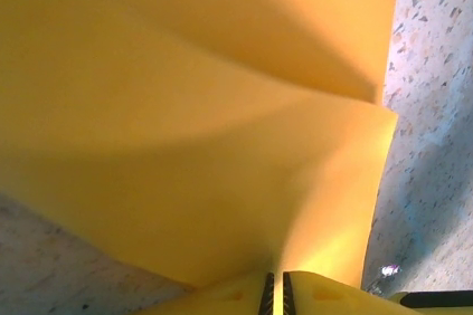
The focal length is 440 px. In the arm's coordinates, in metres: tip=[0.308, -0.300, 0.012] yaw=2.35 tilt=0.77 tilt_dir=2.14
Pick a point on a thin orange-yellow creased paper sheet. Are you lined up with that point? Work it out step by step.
Thin orange-yellow creased paper sheet: pixel (150, 49)
Spot straight below the gripper: (270, 284)
Error right in the picture: about -0.017 m
Error up in the picture: about 0.060 m
Picture right, in the arm's axes = (cos(yaw), sin(yaw)) = (cos(2.35), sin(2.35)) = (-0.703, 0.711)
Picture up, in the arm's axes = (-sin(yaw), cos(yaw)) = (-0.711, -0.703)
Move = error right * picture right + error up * picture up = -0.017 * (-0.703, 0.711) + 0.060 * (-0.711, -0.703) = (-0.031, -0.054) m
New position = tip + move = (0.308, -0.300) + (-0.031, -0.054) = (0.277, -0.354) m
Distance to move = sqrt((-0.031)^2 + (-0.054)^2) = 0.062 m
Lined up (within 0.02 m)? 0.062 >= 0.02, so no
